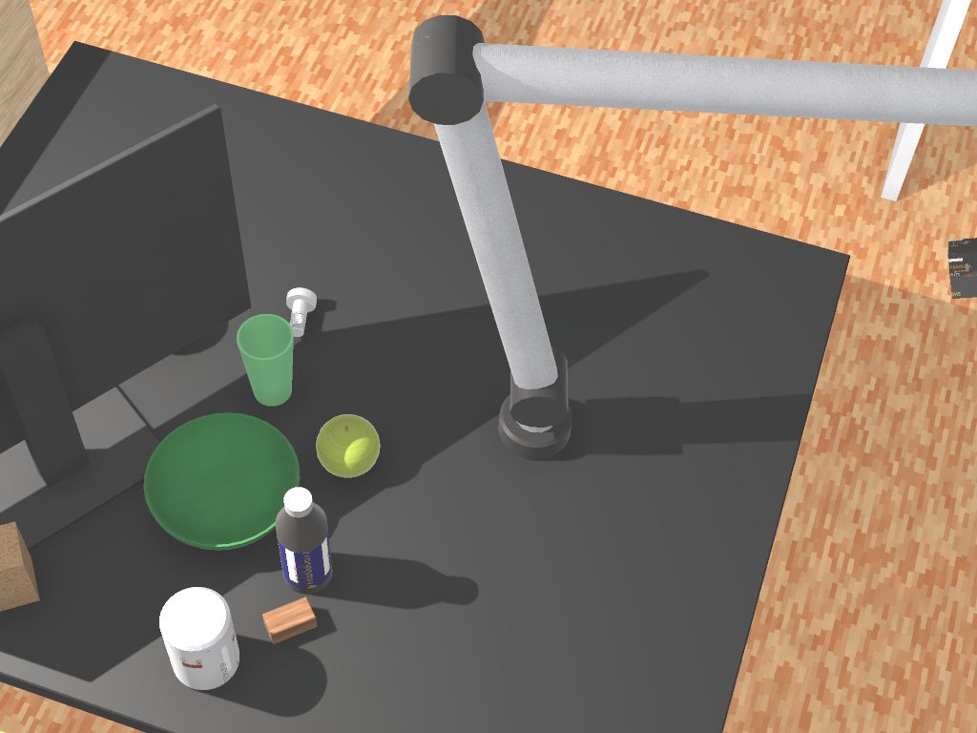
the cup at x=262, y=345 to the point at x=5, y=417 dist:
0.32 m
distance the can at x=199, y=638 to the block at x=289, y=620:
0.13 m
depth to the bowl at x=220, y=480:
1.89 m
